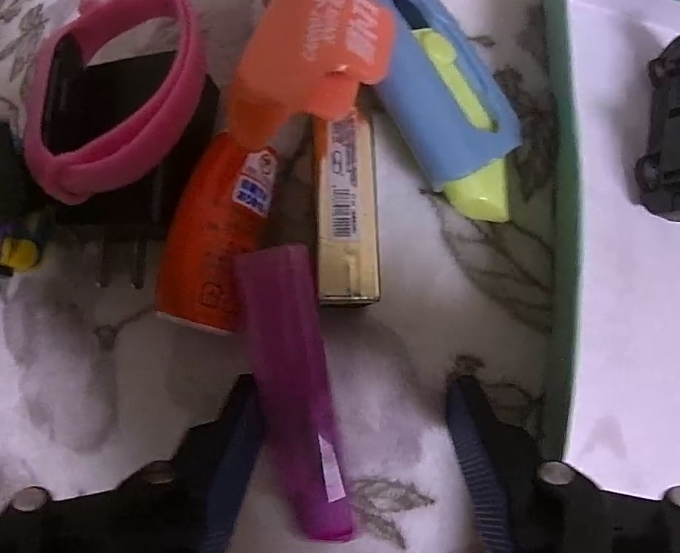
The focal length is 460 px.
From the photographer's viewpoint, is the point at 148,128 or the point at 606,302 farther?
the point at 606,302

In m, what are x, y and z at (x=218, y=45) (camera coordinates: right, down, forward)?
(-0.044, -0.082, 0.144)

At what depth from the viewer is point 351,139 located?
0.116 metres

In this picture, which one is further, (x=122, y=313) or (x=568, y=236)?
(x=122, y=313)

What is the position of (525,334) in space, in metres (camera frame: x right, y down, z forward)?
(0.054, 0.017, 0.124)

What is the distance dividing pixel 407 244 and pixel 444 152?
0.031 metres

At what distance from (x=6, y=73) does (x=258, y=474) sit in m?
0.201

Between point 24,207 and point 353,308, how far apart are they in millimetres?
97

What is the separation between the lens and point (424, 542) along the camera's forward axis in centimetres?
11.8

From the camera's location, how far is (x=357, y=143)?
0.116 meters

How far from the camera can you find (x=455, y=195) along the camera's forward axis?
4.48 inches

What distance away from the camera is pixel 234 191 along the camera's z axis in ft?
0.376

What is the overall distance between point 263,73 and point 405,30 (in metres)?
0.044

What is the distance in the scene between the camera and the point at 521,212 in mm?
129

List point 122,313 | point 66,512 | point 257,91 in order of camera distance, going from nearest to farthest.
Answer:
point 66,512, point 257,91, point 122,313

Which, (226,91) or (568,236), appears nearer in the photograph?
(568,236)

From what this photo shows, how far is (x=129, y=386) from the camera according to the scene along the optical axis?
0.427 feet

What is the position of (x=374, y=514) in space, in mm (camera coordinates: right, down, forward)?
(10, 69, 120)

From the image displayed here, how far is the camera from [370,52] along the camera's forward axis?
0.095 m

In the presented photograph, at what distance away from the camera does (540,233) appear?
0.128 metres

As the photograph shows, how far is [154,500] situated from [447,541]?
3.51 inches

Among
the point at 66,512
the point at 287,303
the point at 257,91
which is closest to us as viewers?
the point at 66,512

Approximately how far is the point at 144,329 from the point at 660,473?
172 mm
